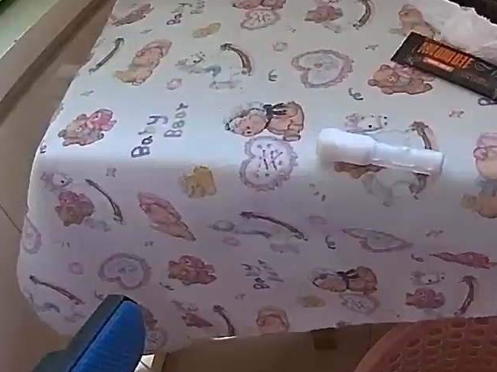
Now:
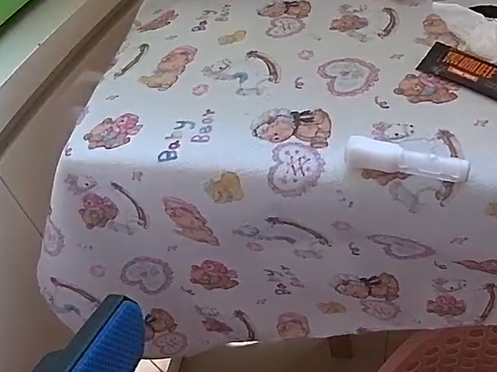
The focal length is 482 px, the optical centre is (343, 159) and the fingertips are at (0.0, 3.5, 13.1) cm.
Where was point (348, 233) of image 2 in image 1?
[324, 227]
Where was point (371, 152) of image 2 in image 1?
[343, 145]
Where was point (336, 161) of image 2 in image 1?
[308, 154]
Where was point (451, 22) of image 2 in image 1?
[426, 12]
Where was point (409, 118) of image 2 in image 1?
[383, 109]
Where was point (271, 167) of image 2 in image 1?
[243, 161]
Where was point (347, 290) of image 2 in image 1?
[325, 284]
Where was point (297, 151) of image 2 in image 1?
[269, 144]
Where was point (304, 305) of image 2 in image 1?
[283, 300]
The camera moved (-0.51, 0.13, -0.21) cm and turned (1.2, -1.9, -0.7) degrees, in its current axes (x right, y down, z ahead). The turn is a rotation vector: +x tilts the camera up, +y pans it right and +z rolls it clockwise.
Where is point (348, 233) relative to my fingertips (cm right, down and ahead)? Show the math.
Match in image 1: (324, 227)
Lens distortion: small
With the camera's turn undone = (324, 227) rotated by (-1.2, 1.9, 0.7) degrees = (339, 237)
Shift in x = 339 - 348 = -9 px, too small to triangulate
Depth: about 21.6 cm
Right of the camera = (x - centre x) * depth / focal length = (348 - 343) * 21.6 / 482 = 0.2 cm
Down from the camera = (y - centre y) * depth / focal length = (233 - 159) * 21.6 / 482 = 3.3 cm
Offset = (right, down, depth) - fingertips = (0.2, 3.3, 21.6) - (0.0, 3.5, 13.1) = (0.2, -0.2, 8.5) cm
If I closed now, would that point be between the fingertips? no
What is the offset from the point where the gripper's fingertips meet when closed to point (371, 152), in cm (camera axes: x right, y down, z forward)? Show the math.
Match in image 1: (343, 145)
Lens distortion: small
With the camera's turn undone = (343, 145) rotated by (-1.2, 1.9, 0.7) degrees = (359, 155)
Shift in x = 359 - 371 = -12 px
Pixels from centre = 359 - 343 = 16 px
Depth = (focal length * move right - pixels from centre * move ahead) / shift = (482 * (-0.51) - 16 * (-0.21)) / (-12) = (-245.82 - (-3.36)) / (-12) = -242.46 / (-12) = 20.2 cm
Right of the camera = (x - centre x) * depth / focal length = (371 - 343) * 20.2 / 482 = 1.2 cm
Down from the camera = (y - centre y) * depth / focal length = (152 - 159) * 20.2 / 482 = -0.3 cm
Offset = (right, down, depth) - fingertips = (1.2, -0.3, 20.2) - (0.0, 3.5, 13.1) = (1.2, -3.8, 7.1) cm
If I closed now, would that point be between the fingertips? no
